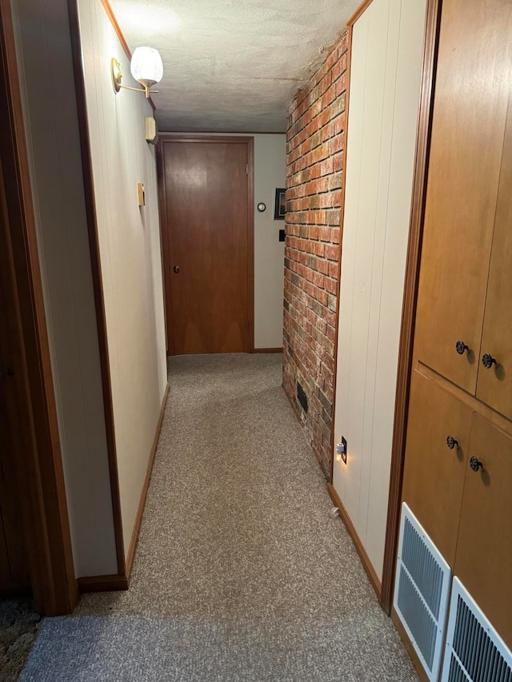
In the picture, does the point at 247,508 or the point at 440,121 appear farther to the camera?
the point at 247,508

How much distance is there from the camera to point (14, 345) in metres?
1.39

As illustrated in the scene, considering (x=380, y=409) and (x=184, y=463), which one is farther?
(x=184, y=463)

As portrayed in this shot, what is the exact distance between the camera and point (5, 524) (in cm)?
163

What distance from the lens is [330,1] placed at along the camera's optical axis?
1753 millimetres

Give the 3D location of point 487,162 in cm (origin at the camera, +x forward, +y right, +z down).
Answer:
(100, 51, -39)

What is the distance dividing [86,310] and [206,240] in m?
3.30

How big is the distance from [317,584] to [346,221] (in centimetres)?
156

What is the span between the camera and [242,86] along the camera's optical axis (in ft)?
9.37

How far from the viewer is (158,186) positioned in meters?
4.45

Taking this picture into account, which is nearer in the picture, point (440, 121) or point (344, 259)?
point (440, 121)

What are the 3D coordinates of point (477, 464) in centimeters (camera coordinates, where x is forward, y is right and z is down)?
(107, 52, 29)

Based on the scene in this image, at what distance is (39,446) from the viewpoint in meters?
1.50

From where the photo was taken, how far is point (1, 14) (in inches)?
46.0

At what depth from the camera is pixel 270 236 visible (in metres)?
4.73

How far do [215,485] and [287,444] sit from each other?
0.65 metres

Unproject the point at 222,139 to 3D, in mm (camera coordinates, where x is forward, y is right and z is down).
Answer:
(4449, -334, -1982)

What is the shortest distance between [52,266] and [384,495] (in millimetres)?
1408

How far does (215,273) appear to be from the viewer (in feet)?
15.6

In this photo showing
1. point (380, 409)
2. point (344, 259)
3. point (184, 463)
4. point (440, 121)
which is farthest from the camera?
point (184, 463)

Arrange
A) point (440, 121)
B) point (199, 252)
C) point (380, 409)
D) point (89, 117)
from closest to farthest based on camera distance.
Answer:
point (440, 121) < point (89, 117) < point (380, 409) < point (199, 252)

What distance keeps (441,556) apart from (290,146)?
9.69 feet

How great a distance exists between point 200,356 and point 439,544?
3.83 metres
